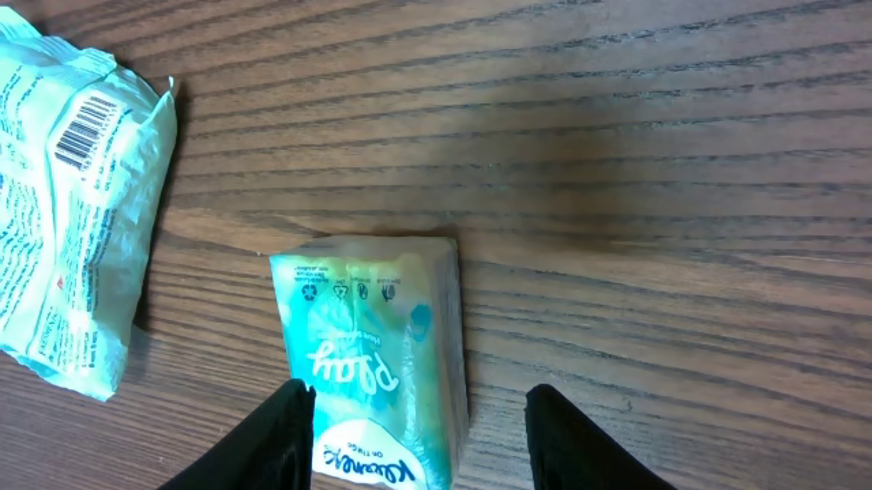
Looking across the image horizontally, which side of the gripper fingers is the packet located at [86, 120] on? left
In which horizontal direction in the image should the gripper be moved to line up with the barcode? left
In which vertical direction within the image would the gripper move away from the barcode? down
